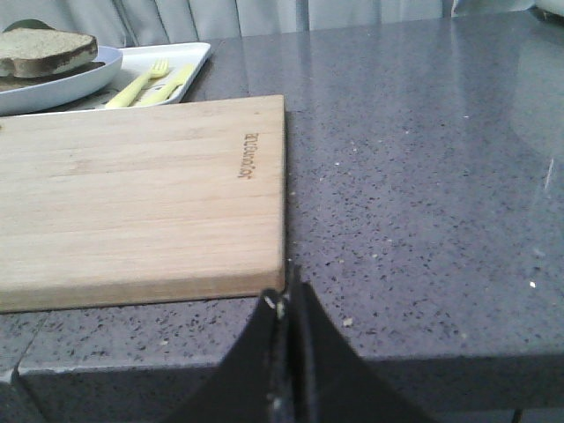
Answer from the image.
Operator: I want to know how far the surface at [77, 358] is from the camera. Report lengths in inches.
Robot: 7.3 in
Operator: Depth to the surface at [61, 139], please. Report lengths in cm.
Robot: 35.6 cm
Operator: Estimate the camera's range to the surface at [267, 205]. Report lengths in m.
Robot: 0.244 m
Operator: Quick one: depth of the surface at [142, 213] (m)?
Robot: 0.250 m
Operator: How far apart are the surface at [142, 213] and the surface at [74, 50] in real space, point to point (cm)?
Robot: 30.4 cm
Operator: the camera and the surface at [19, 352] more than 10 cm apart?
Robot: Yes
